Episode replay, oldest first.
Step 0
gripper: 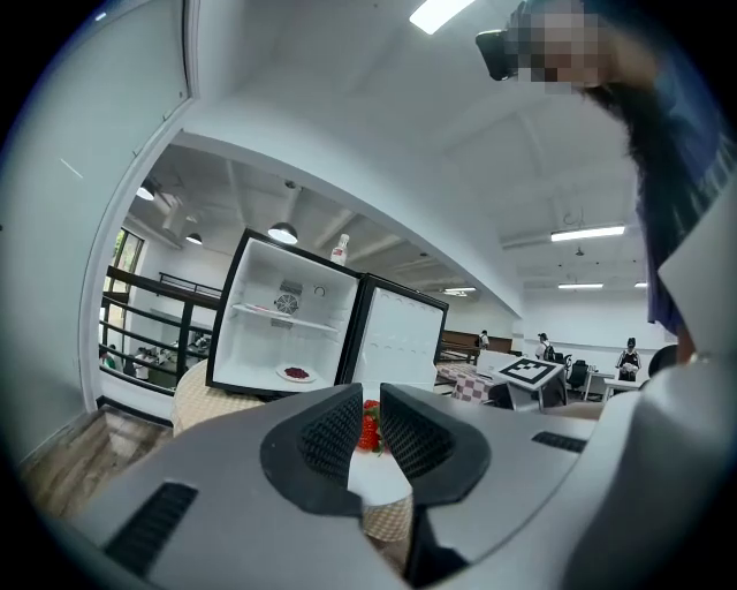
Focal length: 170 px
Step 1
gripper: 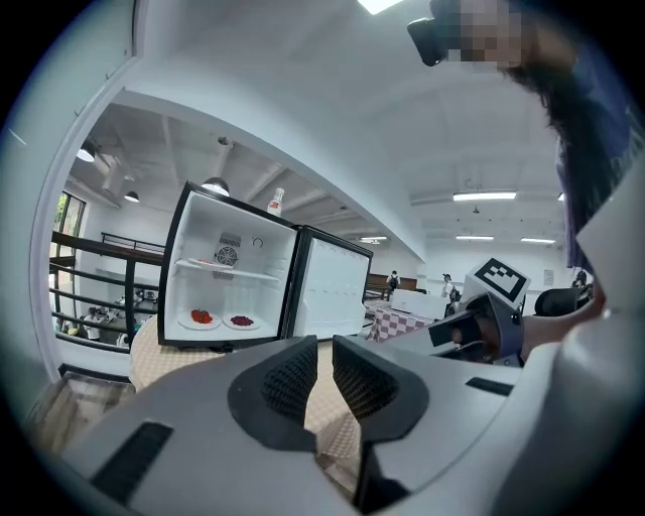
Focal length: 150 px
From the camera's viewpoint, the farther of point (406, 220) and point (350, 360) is point (406, 220).
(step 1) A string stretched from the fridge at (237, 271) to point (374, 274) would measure 5.66 m.
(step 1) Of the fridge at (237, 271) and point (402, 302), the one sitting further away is point (402, 302).
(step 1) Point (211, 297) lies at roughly 0.54 m from the camera.
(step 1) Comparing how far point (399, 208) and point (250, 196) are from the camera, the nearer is point (399, 208).
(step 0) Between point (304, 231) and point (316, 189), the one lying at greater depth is point (304, 231).
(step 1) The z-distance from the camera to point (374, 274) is 5.67 m.
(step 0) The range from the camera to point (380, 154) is 1.66 m.
